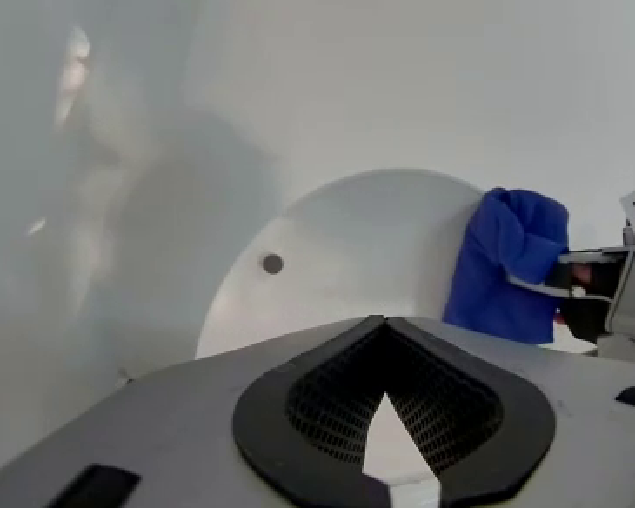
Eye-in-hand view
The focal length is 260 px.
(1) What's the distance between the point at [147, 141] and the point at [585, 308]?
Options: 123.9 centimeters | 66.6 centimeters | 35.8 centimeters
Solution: 66.6 centimeters
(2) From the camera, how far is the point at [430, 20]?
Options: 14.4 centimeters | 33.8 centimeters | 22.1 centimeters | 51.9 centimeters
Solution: 33.8 centimeters
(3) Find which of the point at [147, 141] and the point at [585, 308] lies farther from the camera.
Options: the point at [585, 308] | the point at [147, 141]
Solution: the point at [147, 141]
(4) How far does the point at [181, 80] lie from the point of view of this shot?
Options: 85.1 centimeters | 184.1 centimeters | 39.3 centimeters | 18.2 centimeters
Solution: 39.3 centimeters
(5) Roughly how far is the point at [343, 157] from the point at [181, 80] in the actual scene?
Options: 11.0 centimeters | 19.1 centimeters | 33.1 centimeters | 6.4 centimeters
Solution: 33.1 centimeters
